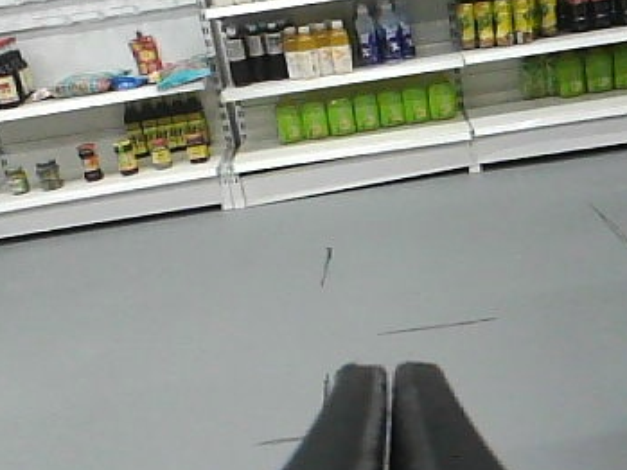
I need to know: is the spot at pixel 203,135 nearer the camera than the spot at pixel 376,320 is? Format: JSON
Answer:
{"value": false}
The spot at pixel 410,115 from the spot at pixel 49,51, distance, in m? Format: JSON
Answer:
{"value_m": 1.42}
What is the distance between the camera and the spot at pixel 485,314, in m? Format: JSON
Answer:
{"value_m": 2.19}
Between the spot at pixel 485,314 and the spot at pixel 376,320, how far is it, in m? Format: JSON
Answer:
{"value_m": 0.28}
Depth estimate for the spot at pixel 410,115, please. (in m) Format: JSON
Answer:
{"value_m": 3.37}
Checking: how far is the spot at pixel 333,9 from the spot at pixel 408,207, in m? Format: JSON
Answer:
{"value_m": 0.85}
